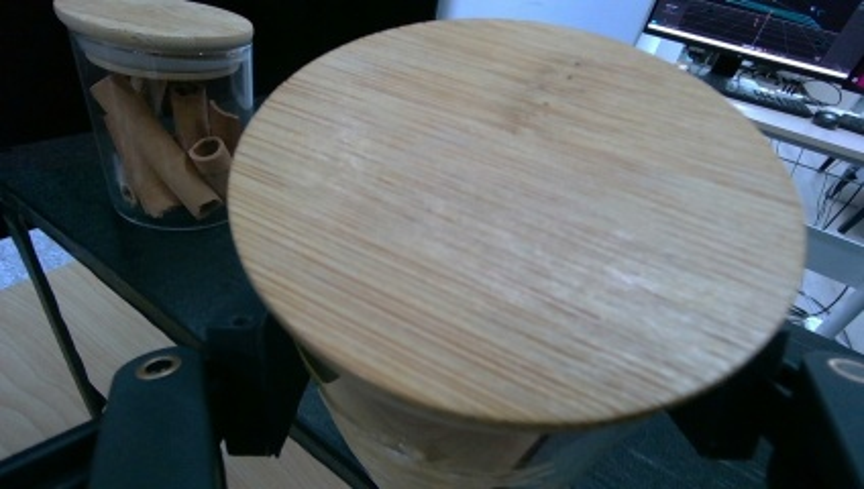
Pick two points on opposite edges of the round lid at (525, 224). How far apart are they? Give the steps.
Real size ≈ 5.6 cm
Edge pixels: (229, 200), (803, 248)
Size in the image = sqrt((803 - 229)^2 + (248 - 200)^2) = 576 px
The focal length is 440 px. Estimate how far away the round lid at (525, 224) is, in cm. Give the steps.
Distance = focal length * real size / size in the image = 440 * 5.6 / 576 = 4.3 cm
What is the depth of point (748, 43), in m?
1.356
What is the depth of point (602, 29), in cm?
147.8
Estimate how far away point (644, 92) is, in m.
0.056
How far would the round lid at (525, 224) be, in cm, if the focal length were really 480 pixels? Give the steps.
Distance = focal length * real size / size in the image = 480 * 5.6 / 576 = 4.7 cm
